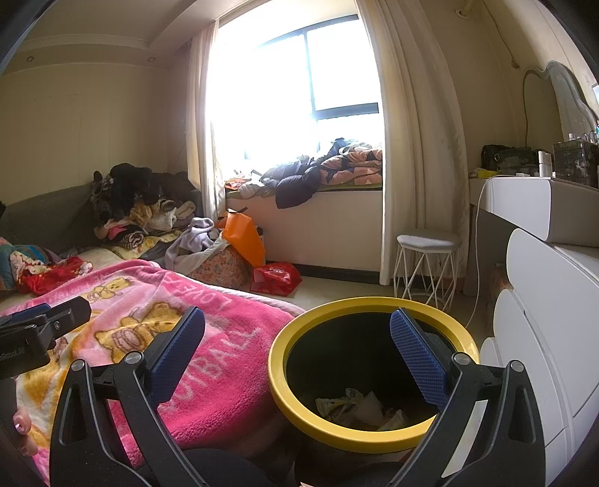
(1) dist the pink blanket at (225, 360) to the red bag at (277, 277)?
Solution: 1.28 meters
(2) Find the depth of the orange bag at (243, 236).
Solution: 1.61 meters
(3) For my depth test, please say which of the pink blanket at (225, 360) and the red bag at (277, 277) is the farther object.
Solution: the red bag
(4) camera to pixel (362, 178) distance pls
Solution: 1.37 meters
(5) Tell me how much more distant pixel (235, 64) is than pixel (256, 243).
Solution: 0.29 meters
(6) Tell me if pixel (209, 123) is farther away than pixel (249, 356).
Solution: yes
(7) i need the depth for pixel (356, 262)
Solution: 1.57 meters
(8) Quick check: how far is the orange bag at (243, 236) from pixel (213, 75)?
Solution: 1.63 meters
